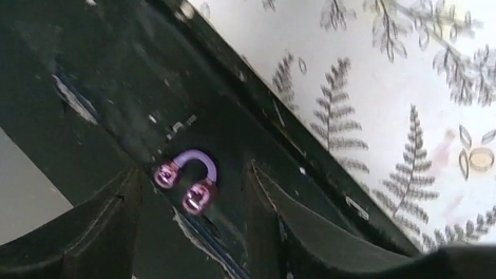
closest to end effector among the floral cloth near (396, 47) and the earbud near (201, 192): earbud
